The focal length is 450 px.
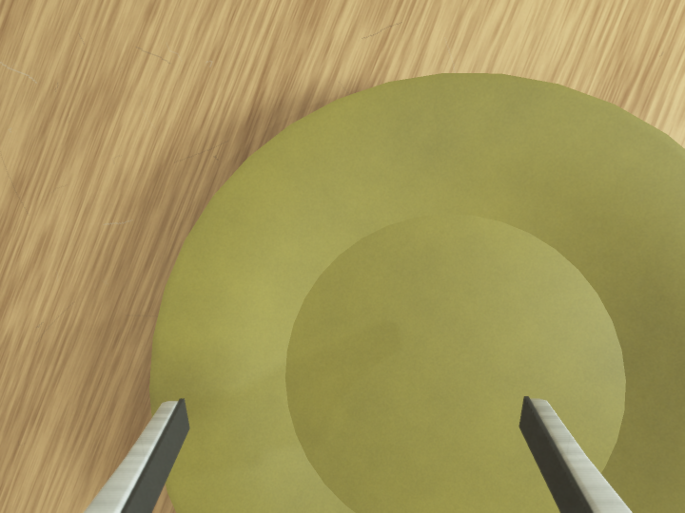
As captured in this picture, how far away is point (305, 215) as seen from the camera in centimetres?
16.7

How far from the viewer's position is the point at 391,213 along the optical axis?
16.8 cm

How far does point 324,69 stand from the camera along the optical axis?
0.18 metres

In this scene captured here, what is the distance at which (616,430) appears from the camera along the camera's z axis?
0.520 feet

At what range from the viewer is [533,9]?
0.17m

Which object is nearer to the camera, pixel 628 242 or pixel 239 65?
pixel 628 242

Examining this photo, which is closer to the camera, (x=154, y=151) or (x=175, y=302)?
(x=175, y=302)

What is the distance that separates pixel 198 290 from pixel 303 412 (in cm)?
6.1

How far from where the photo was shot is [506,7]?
170mm

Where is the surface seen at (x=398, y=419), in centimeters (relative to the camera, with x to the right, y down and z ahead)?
(2.1, 6.1, 16.8)

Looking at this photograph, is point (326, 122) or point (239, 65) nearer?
point (326, 122)

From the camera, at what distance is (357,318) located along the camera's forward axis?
17.0cm

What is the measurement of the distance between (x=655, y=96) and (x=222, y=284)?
17.2cm

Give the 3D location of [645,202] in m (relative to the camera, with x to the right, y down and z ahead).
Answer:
(0.100, -0.018, 0.149)

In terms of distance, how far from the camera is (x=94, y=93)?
19.0 centimetres

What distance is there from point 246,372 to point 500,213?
0.11 m

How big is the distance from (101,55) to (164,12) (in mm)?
32
